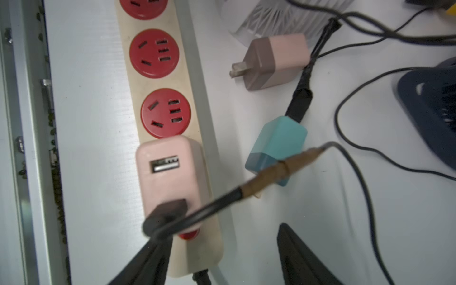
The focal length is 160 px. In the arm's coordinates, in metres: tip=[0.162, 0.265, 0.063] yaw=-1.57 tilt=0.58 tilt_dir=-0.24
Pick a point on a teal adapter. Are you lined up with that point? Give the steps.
Teal adapter: at (276, 145)
Where the gripper would land: (219, 214)
Gap right in the image ~ 0.040 m
Gap up in the image ~ 0.050 m
Image right, in the arm's axes = (cos(yaw), sin(yaw)) = (cos(-1.57), sin(-1.57)) = (0.001, -1.000)
Image up, in the arm's axes = (-sin(yaw), cos(yaw)) = (1.000, 0.001)
Move = gap right * image right + gap up * image up = 0.040 * (0.001, -1.000) + 0.050 * (1.000, 0.001) = (0.050, -0.040) m
Goal = tip + move = (0.162, 0.265) + (0.050, -0.040) = (0.212, 0.225) m
Length of the move = sqrt(0.050**2 + (-0.040)**2) = 0.064 m
Lined up (within 0.02 m)? 0.064 >= 0.02, so no
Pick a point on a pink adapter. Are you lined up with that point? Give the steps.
Pink adapter: at (170, 173)
Where the gripper would land: (219, 214)
Gap right in the image ~ -0.029 m
Gap up in the image ~ 0.034 m
Image right, in the arm's axes = (cos(yaw), sin(yaw)) = (cos(-1.57), sin(-1.57)) = (0.001, -1.000)
Image up, in the arm's axes = (-sin(yaw), cos(yaw)) = (1.000, 0.001)
Move = gap right * image right + gap up * image up = -0.029 * (0.001, -1.000) + 0.034 * (1.000, 0.001) = (0.034, 0.029) m
Goal = tip + move = (0.162, 0.265) + (0.034, 0.029) = (0.196, 0.294) m
Length of the move = sqrt(0.034**2 + 0.029**2) = 0.045 m
Lined up (within 0.02 m)? 0.045 >= 0.02, so no
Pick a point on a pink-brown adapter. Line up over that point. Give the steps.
Pink-brown adapter: at (274, 62)
Where the gripper would land: (219, 214)
Gap right in the image ~ 0.039 m
Gap up in the image ~ 0.109 m
Image right, in the arm's axes = (cos(yaw), sin(yaw)) = (cos(-1.57), sin(-1.57)) = (0.001, -1.000)
Image up, in the arm's axes = (-sin(yaw), cos(yaw)) = (1.000, 0.001)
Move = gap right * image right + gap up * image up = 0.039 * (0.001, -1.000) + 0.109 * (1.000, 0.001) = (0.109, -0.039) m
Goal = tip + move = (0.162, 0.265) + (0.109, -0.039) = (0.271, 0.226) m
Length of the move = sqrt(0.109**2 + (-0.039)**2) = 0.116 m
Lined up before moving (within 0.02 m)? 0.116 >= 0.02, so no
